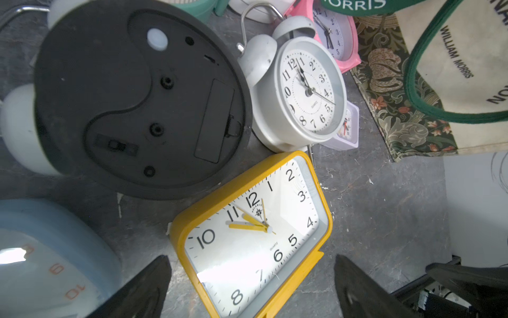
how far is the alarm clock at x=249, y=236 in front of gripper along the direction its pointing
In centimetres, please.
Approx. 5 centimetres.
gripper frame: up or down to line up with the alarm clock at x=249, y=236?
Down.
